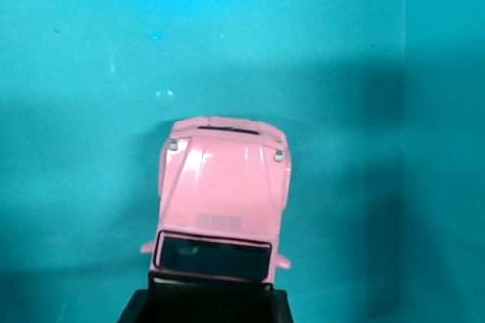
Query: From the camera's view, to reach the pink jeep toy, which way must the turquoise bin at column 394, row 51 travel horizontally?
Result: left
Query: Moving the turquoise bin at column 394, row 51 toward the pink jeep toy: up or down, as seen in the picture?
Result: down
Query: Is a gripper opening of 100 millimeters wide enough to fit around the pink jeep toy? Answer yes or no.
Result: Yes
